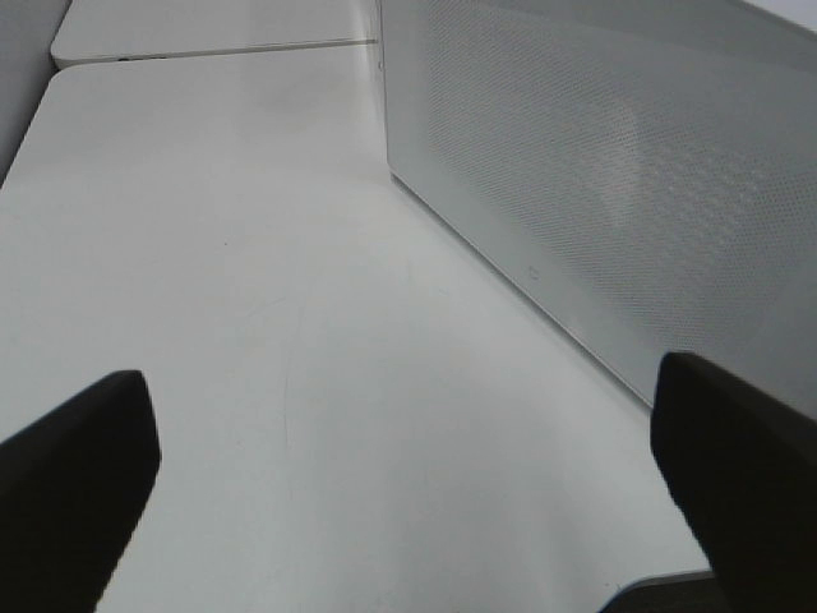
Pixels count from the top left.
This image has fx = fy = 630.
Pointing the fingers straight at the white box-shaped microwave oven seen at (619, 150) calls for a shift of 11.0 centimetres right and 2.0 centimetres up.
